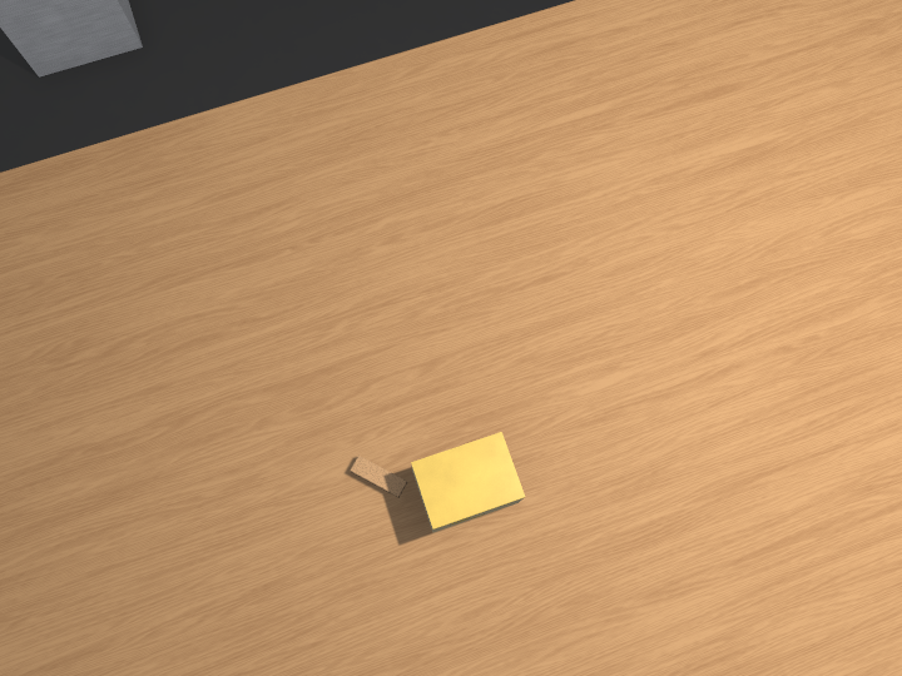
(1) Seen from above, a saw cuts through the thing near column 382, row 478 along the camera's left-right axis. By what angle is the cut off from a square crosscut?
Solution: 67°.
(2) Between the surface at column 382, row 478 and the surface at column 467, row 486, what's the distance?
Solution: 4 inches.
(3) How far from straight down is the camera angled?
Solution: 16°.
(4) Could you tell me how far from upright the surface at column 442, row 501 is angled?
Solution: 90°.
